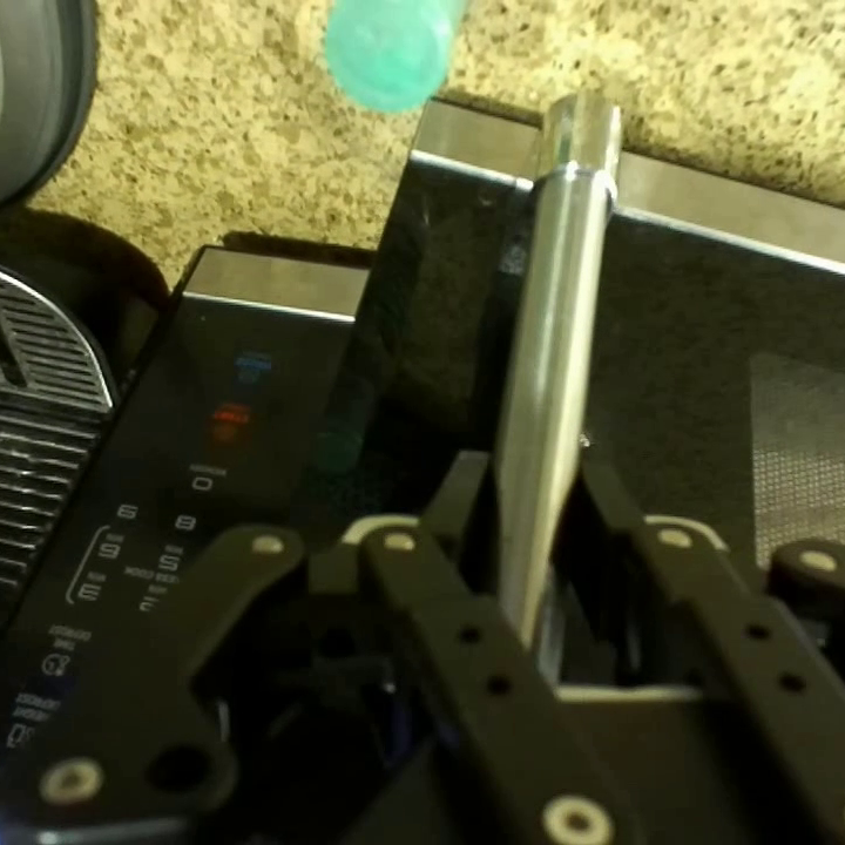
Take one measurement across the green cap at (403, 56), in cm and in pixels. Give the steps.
Physical size ~ 2.3 cm
Edge pixels: (324, 56), (451, 56)
Size in pixels = 451 - 324 = 127 px
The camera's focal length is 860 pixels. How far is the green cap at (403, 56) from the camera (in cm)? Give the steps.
Depth = focal length * physical size / size in pixels = 860 * 2.3 / 127 = 15.6 cm
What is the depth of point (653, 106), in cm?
26.9
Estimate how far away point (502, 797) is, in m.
0.072
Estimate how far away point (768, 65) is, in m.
0.251
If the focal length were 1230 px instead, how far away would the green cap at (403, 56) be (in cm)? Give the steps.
Depth = focal length * physical size / size in pixels = 1230 * 2.3 / 127 = 22.3 cm
